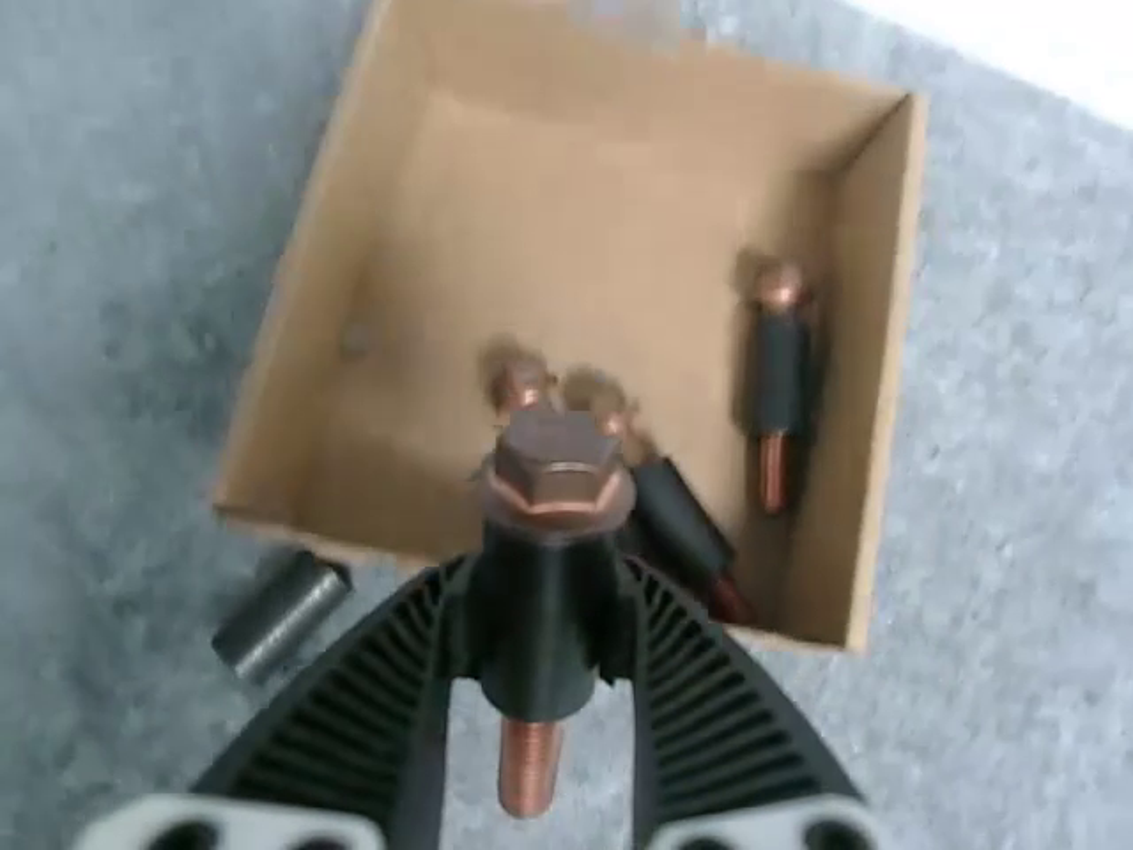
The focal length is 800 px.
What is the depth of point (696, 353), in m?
0.250
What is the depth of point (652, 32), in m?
0.219
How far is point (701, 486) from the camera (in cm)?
23.8
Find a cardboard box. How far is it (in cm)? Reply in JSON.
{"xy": [533, 177], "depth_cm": 26.0}
